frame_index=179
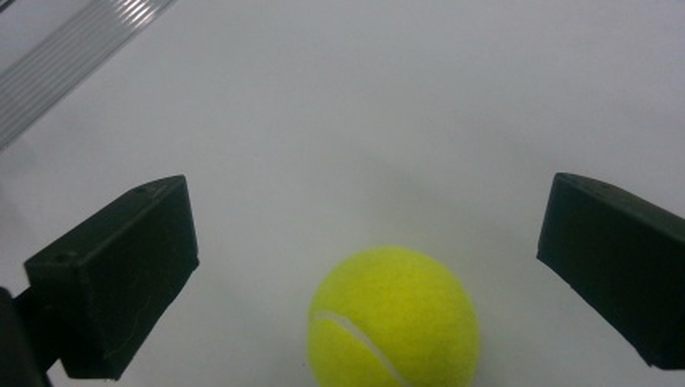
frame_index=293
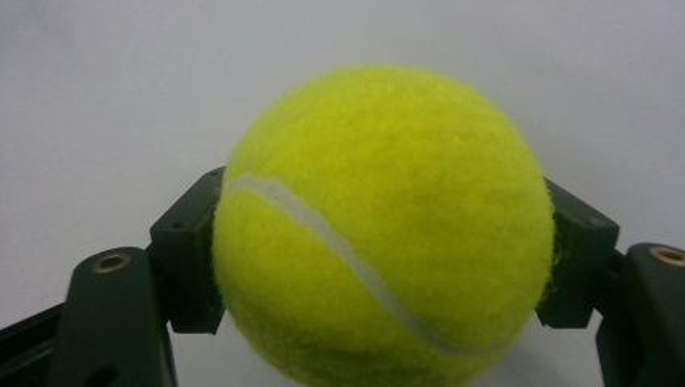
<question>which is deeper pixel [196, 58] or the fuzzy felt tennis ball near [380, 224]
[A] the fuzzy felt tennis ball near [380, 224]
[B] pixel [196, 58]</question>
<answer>B</answer>
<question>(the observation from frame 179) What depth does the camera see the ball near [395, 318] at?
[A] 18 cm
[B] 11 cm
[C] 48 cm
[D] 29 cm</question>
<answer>B</answer>
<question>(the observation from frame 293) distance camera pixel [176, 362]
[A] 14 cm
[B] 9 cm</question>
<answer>A</answer>
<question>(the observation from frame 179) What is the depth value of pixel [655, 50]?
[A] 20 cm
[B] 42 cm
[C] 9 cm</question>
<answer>A</answer>
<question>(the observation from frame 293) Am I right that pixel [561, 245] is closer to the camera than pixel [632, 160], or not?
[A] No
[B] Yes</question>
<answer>B</answer>
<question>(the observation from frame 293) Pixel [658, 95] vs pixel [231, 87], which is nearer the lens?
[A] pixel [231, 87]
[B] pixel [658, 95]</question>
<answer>B</answer>
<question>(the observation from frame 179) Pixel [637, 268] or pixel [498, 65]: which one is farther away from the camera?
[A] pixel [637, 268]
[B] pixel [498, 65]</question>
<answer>B</answer>
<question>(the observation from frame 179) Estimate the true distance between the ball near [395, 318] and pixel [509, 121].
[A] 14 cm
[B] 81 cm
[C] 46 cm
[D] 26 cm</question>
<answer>A</answer>
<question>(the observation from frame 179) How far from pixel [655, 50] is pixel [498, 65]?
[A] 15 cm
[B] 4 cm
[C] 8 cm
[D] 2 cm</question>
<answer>C</answer>
